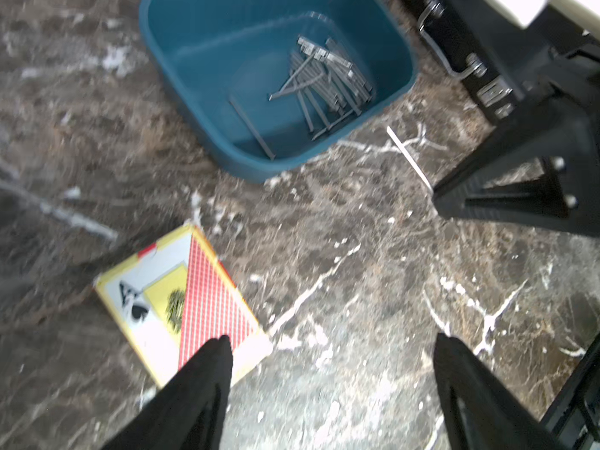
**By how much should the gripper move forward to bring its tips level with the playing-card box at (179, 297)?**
The playing-card box at (179, 297): 3.2 in.

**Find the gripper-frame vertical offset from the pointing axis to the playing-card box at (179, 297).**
It's 2.5 in down.

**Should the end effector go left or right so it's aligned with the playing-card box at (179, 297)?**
The playing-card box at (179, 297)? left.

